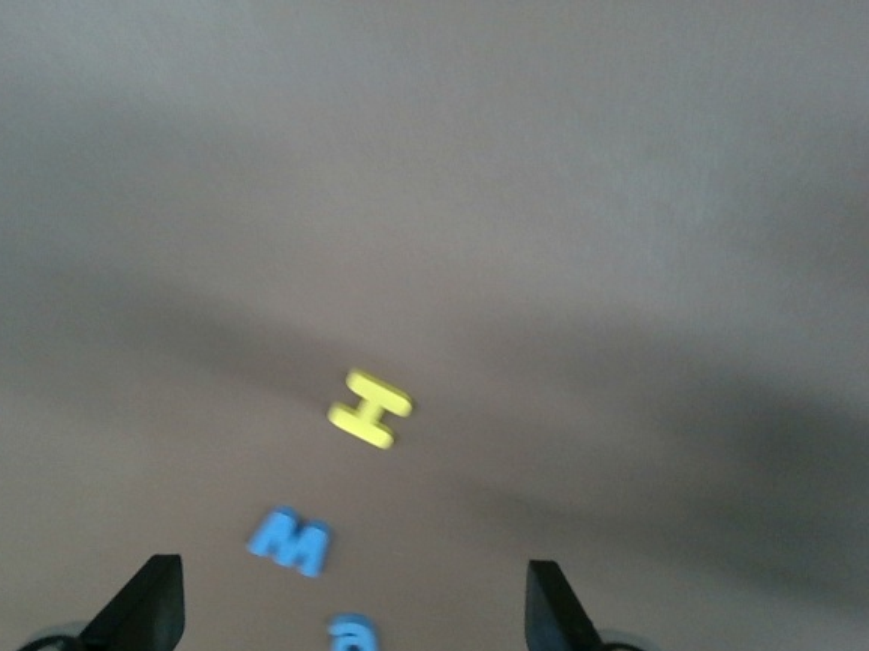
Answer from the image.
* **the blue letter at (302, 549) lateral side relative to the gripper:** left
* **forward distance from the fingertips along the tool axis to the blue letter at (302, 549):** 15 cm
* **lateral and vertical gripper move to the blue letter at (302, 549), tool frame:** 4 cm to the left; 5 cm down
